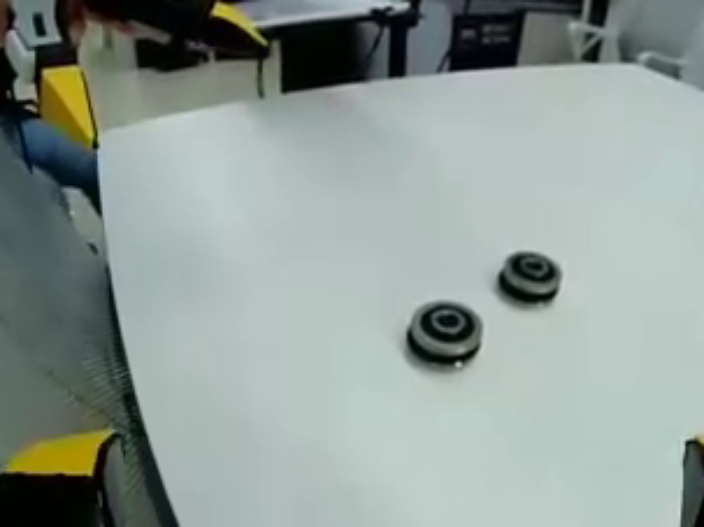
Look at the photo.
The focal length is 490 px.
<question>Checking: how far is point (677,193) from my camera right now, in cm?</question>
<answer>46.1</answer>
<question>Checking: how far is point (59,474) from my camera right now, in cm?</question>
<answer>8.8</answer>
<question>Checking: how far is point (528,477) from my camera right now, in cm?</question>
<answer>21.7</answer>
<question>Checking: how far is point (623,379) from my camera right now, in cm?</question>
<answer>26.2</answer>
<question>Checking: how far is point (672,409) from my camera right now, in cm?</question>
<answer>24.0</answer>
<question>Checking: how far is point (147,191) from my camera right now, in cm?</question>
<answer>43.4</answer>
